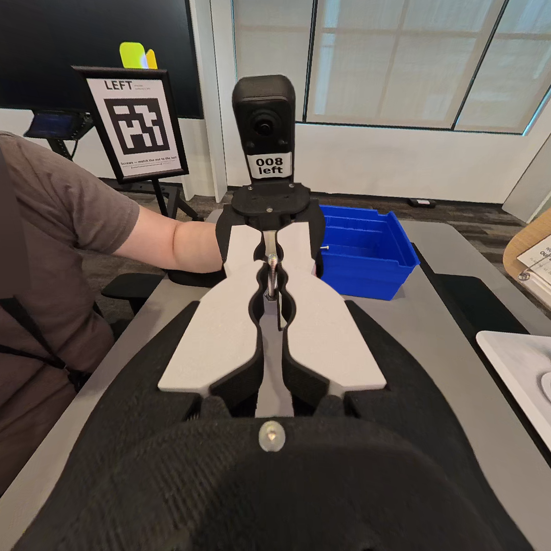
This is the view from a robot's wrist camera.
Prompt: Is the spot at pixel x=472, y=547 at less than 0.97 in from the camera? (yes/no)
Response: no

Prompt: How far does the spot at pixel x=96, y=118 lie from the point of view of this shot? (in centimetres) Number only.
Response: 69

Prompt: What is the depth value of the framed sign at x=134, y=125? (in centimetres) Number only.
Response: 74

